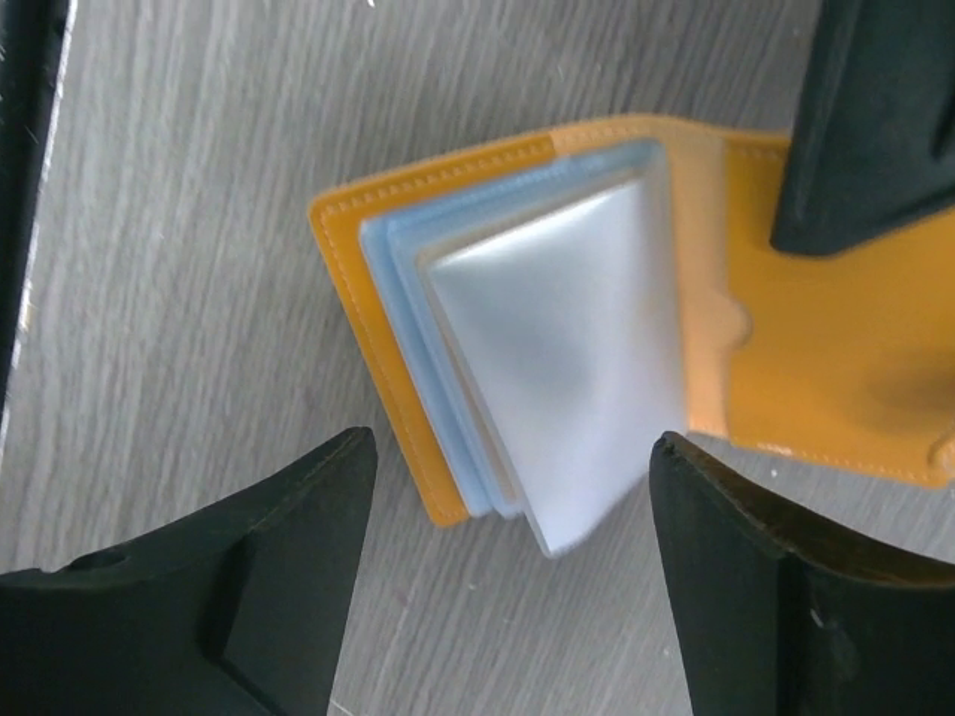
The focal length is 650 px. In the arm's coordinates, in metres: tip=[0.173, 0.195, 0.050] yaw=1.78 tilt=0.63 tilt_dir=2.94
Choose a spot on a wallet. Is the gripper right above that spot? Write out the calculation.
Wallet: at (582, 309)
Going straight down, the gripper lands at: (498, 430)
Error right in the image ≈ 0.020 m
Error up in the image ≈ 0.030 m
Image right, in the arm's axes = (cos(yaw), sin(yaw)) = (cos(1.78), sin(1.78)) = (-0.208, 0.978)
Image up, in the arm's axes = (-sin(yaw), cos(yaw)) = (-0.978, -0.208)
Move = error right · image right + error up · image up = 0.020 · (-0.208, 0.978) + 0.030 · (-0.978, -0.208) = (-0.033, 0.013) m
New position = tip + move = (0.173, 0.195) + (-0.033, 0.013) = (0.140, 0.208) m
Length of the move = √((-0.033)² + 0.013²) = 0.035 m
Lined up (within 0.02 m)? 0.035 ≥ 0.02, so no
